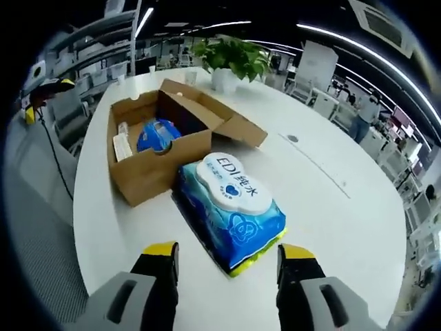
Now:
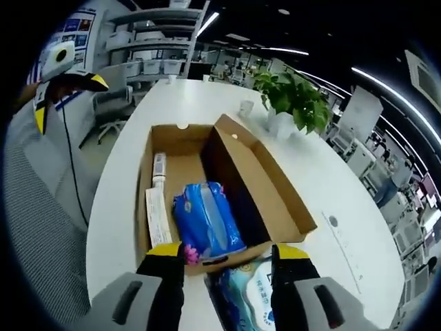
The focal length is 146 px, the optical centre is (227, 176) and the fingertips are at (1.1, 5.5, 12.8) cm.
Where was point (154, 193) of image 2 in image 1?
[119, 136]
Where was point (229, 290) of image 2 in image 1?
[186, 182]
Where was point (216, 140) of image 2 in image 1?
[165, 98]
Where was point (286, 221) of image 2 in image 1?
[231, 129]
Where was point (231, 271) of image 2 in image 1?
[184, 165]
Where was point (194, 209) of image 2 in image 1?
[149, 135]
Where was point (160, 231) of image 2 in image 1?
[124, 153]
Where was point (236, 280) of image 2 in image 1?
[188, 168]
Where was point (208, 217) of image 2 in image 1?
[159, 133]
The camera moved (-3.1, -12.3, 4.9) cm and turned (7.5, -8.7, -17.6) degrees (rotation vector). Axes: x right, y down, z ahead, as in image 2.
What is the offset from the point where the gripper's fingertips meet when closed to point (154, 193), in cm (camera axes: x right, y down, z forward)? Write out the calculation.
Match in image 1: (119, 136)
Lens distortion: too large to triangulate
Depth ~ 19.6 cm
Right of the camera ~ -10.9 cm
Down from the camera ~ 2.4 cm
Offset = (right, down, depth) - fingertips = (-10.9, 2.4, 19.6) - (1.1, 5.5, 12.8) = (-12.0, -3.1, 6.8) cm
Between the fingers? no
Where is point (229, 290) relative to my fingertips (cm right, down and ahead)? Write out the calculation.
Match in image 1: (186, 182)
Lens distortion: too large to triangulate
Depth ~ 14.3 cm
Right of the camera ~ 0.2 cm
Down from the camera ~ 14.3 cm
Offset = (right, down, depth) - fingertips = (0.2, 14.3, 14.3) - (1.1, 5.5, 12.8) = (-0.9, 8.8, 1.5) cm
Between the fingers? no
